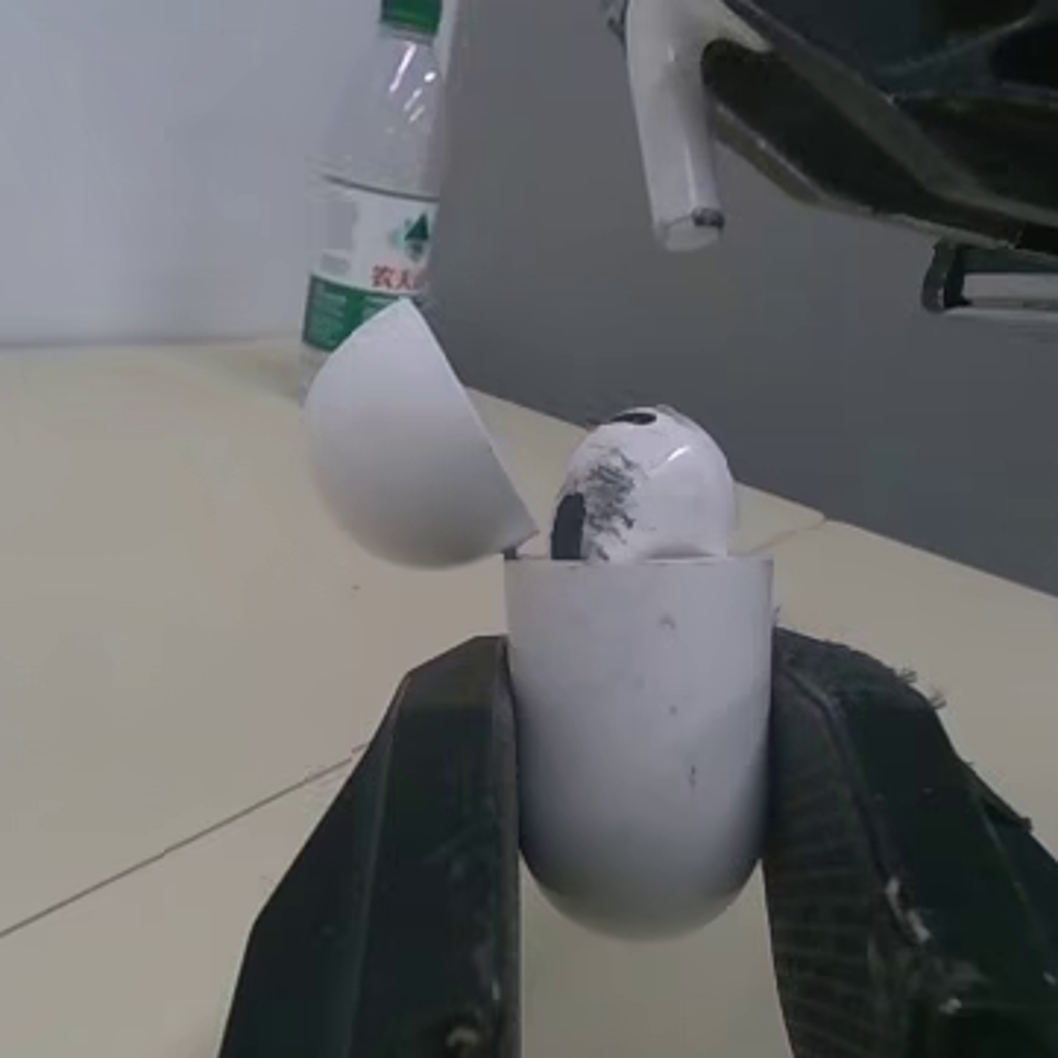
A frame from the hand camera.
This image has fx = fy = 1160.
Would it be false to say the seated bud near (x=640, y=485) is to the right of the lid near (x=402, y=438) from the camera's view? no
From the camera's view, does putting your hand on the left side of the lid near (x=402, y=438) and pushing move the lid near (x=402, y=438) toward the seated bud near (x=640, y=485)? yes
